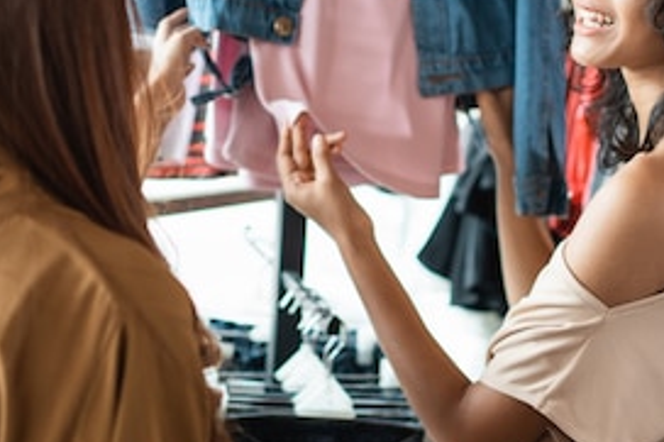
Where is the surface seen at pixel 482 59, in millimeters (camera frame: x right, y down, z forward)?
(208, -223, 1892)

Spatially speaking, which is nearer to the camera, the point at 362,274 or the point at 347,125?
the point at 362,274

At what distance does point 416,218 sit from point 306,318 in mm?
1346

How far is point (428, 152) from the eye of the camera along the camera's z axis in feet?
6.24

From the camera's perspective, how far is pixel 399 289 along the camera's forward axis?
5.13 ft

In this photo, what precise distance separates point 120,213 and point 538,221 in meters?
1.10

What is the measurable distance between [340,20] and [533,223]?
43cm

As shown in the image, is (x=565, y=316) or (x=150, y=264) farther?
(x=565, y=316)

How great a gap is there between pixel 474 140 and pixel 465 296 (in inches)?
12.4

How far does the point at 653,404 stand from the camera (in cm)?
150

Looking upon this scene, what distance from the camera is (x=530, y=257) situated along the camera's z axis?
2.03m

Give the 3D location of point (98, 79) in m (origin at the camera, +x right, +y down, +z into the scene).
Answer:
(-0.18, -0.11, 1.05)

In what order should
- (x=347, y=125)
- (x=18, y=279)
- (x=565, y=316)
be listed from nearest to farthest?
1. (x=18, y=279)
2. (x=565, y=316)
3. (x=347, y=125)

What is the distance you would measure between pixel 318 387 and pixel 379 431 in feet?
0.36

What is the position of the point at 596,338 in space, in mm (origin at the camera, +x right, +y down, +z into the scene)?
(286, 127, 1475)

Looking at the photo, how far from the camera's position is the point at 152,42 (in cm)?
185

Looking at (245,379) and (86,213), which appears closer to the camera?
(86,213)

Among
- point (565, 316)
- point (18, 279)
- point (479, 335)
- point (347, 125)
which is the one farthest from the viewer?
point (479, 335)

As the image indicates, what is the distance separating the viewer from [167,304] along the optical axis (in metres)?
1.00

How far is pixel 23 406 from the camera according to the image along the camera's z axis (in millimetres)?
984

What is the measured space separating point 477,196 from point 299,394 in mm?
988

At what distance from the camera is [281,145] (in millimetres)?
1683

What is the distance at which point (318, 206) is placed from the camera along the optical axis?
1615 millimetres
